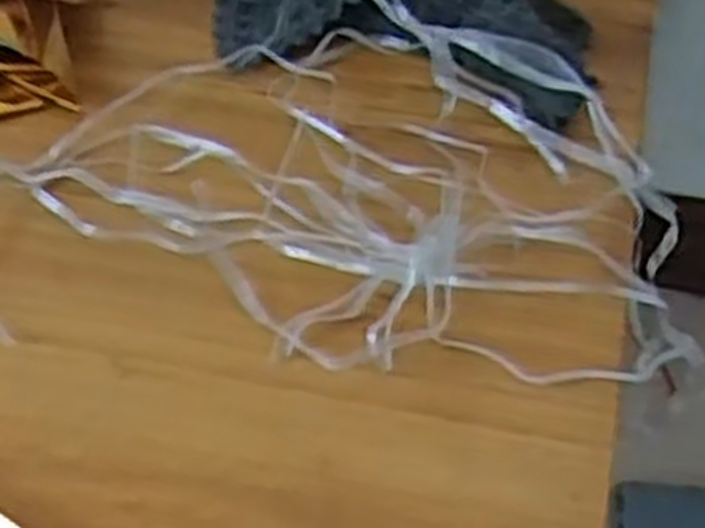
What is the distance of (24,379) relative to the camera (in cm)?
43.2

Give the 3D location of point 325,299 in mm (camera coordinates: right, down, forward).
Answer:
(-10, 14, 445)

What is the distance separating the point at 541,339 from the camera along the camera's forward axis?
1.442 ft

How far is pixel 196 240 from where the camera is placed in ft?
1.53

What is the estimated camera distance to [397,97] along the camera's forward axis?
1.688 ft

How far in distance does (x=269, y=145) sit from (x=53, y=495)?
6.99 inches

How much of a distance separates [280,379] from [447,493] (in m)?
0.07

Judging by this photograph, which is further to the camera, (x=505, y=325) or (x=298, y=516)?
(x=505, y=325)

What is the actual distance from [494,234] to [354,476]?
113 mm

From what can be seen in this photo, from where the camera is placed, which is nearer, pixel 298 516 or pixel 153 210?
pixel 298 516

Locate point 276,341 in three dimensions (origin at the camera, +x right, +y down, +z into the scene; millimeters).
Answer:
(-29, 29, 438)

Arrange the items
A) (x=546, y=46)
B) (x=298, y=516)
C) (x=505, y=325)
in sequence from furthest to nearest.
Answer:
(x=546, y=46) → (x=505, y=325) → (x=298, y=516)

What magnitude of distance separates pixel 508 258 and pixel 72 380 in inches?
6.85

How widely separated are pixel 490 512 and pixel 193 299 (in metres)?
0.14

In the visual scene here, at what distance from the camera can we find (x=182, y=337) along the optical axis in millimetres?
441

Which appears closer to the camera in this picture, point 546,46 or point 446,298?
point 446,298

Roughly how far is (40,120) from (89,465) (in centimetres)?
17.3

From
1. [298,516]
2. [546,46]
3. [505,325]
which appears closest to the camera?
[298,516]

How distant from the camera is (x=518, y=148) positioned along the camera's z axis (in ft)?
1.64

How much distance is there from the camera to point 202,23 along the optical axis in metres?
0.54

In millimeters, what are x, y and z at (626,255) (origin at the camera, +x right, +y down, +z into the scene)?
(107, -3, 464)

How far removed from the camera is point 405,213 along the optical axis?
475mm

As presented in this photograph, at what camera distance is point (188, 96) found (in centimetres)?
51.7
